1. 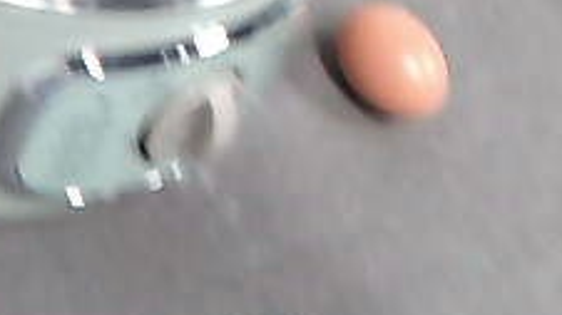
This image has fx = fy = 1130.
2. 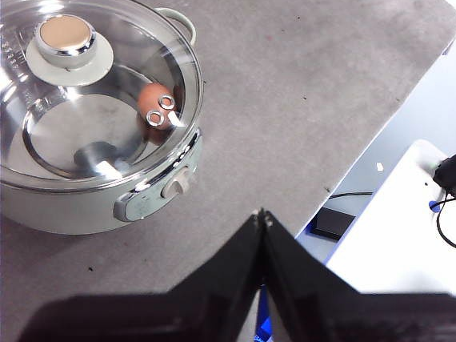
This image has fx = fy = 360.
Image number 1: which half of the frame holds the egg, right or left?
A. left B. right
B
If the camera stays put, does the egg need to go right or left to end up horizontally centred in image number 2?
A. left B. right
B
